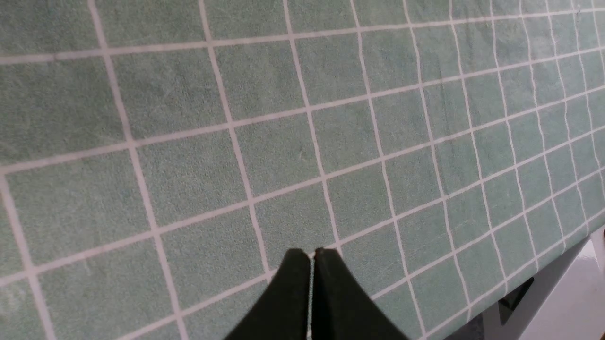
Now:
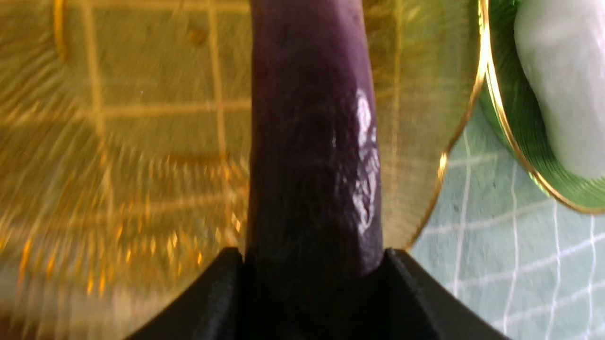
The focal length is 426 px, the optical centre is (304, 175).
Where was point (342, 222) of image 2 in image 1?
moved
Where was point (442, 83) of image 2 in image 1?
out of view
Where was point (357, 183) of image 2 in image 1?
out of view
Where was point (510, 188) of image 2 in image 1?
out of view
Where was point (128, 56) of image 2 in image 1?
out of view
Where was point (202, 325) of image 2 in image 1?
on the gripper
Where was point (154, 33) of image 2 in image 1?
out of view
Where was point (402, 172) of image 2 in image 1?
out of view
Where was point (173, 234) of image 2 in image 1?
out of view
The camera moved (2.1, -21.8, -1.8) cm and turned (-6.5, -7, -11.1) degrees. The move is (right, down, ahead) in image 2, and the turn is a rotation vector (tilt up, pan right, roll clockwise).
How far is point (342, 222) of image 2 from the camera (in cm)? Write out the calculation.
Same point in image 1: it moved, so can't triangulate
Estimated depth ≈ 9.5 cm
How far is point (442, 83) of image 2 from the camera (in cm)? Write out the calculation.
Same point in image 1: out of view, so can't triangulate
Estimated depth ≈ 20.5 cm
